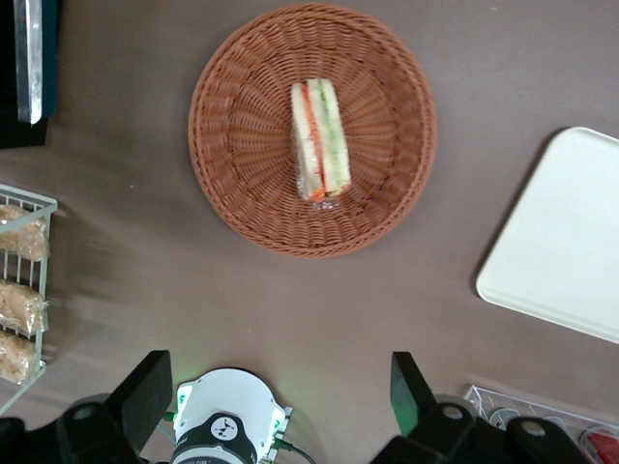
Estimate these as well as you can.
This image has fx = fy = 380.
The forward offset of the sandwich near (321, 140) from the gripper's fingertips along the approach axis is 27.3 cm.
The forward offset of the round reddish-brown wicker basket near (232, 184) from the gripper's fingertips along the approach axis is 35.2 cm.
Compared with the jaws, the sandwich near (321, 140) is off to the right.
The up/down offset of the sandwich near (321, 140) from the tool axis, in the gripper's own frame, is 11.5 cm up.
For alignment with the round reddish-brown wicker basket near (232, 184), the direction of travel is left.
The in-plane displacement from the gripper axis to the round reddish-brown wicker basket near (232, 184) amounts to 9.2 cm left and 6.6 cm up.
